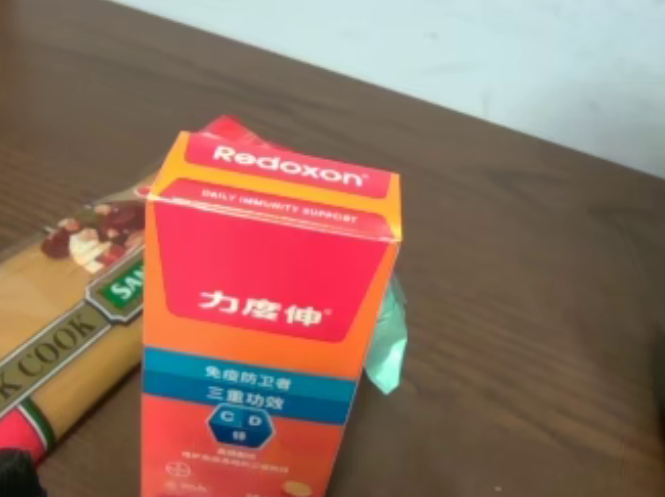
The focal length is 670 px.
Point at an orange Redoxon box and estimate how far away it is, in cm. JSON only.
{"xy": [273, 234], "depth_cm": 17.7}
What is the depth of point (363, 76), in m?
0.63
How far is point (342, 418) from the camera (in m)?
0.22
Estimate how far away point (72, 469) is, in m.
0.26
